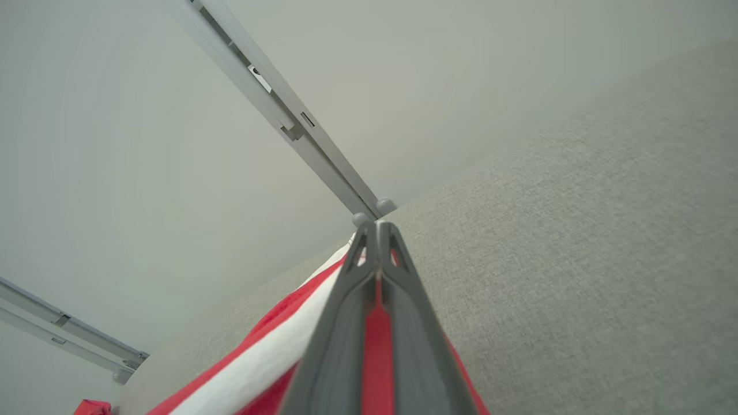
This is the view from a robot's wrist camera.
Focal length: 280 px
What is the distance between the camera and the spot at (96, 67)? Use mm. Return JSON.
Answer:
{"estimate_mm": 509}
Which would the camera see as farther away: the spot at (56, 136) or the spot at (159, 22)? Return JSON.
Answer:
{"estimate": "spot at (56, 136)"}
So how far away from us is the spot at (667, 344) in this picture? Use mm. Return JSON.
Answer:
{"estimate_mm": 130}
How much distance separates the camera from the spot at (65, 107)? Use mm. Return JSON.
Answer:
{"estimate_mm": 545}
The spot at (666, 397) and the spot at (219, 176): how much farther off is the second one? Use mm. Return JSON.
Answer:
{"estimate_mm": 519}
